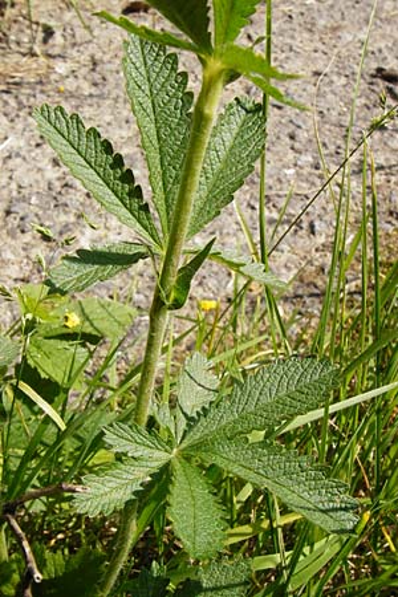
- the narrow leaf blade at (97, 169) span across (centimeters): 1.4
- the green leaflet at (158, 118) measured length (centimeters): 6.0
